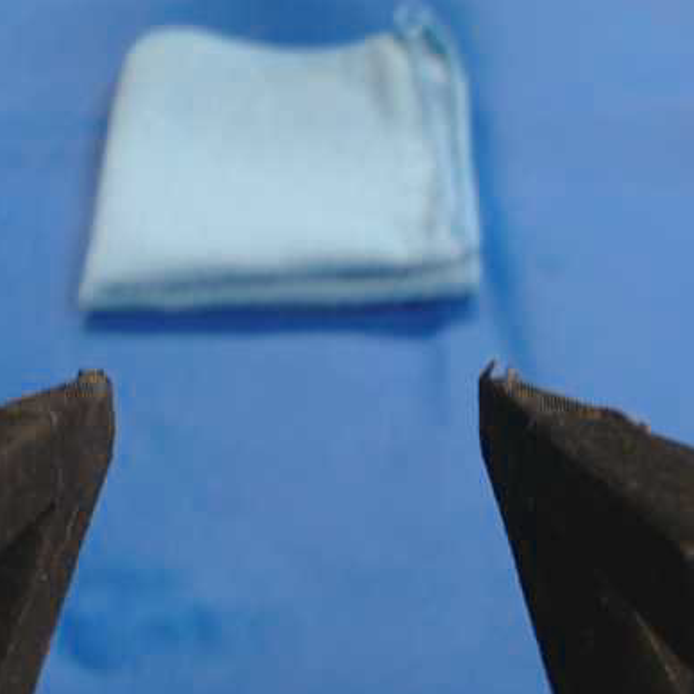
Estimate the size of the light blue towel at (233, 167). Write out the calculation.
Real size ≈ 14.7 cm
Edges: (99, 172), (471, 159)
Size in the image = sqrt((471 - 99)^2 + (172 - 159)^2) = 372 px
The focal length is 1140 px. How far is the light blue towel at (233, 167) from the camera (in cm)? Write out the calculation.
Distance = focal length * real size / size in the image = 1140 * 14.7 / 372 = 45.0 cm
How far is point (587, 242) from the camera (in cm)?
43.3
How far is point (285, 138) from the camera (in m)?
0.456
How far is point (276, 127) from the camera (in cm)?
46.1
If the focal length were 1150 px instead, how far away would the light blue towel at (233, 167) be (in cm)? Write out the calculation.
Distance = focal length * real size / size in the image = 1150 * 14.7 / 372 = 45.4 cm
